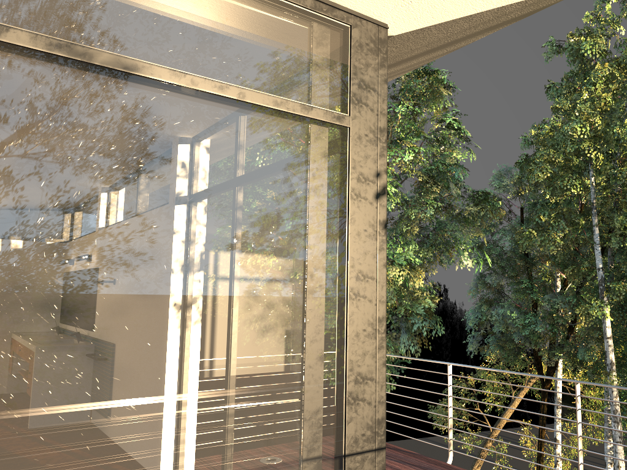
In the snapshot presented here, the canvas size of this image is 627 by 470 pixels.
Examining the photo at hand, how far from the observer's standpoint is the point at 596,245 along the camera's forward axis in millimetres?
12758

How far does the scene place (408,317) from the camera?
353 inches

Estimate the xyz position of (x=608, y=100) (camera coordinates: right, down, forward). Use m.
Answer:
(7.51, -3.41, 13.25)

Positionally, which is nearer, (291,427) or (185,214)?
(185,214)

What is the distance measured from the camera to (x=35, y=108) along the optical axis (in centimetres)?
161

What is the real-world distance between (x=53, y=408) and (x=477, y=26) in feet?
7.70

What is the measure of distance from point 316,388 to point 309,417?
0.10 m

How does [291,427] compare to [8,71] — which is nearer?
[8,71]

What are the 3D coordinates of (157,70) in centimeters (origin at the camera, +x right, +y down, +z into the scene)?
(-51, -54, 180)

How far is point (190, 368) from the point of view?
1.79 metres

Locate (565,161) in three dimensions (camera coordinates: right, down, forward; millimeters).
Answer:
(6200, -1800, 12905)

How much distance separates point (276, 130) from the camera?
2.04 meters

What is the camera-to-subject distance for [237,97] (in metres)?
1.95

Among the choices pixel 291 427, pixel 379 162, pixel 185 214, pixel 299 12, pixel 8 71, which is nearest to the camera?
pixel 8 71

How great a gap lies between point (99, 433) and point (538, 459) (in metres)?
19.1

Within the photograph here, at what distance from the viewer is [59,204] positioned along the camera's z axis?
5.32ft

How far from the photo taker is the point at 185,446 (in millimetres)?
1761

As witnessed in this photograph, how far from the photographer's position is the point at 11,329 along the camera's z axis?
60.4 inches

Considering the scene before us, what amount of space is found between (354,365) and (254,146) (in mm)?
928

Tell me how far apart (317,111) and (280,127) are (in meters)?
0.19

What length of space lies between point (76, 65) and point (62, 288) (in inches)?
26.1

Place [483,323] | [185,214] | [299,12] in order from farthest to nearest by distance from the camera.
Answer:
[483,323] > [299,12] > [185,214]
